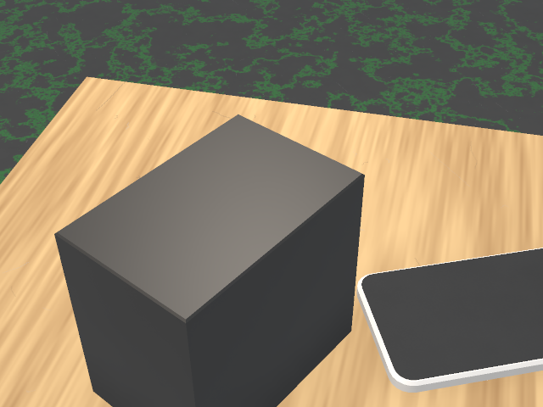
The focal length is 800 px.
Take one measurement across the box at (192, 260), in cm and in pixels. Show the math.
Physical span ≈ 12.9 cm
Opposite edges: (61, 260), (356, 260)
Span in pixels = 356 - 61 = 295 px
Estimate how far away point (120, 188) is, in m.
0.482
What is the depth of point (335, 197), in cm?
32.0
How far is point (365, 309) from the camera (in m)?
0.398
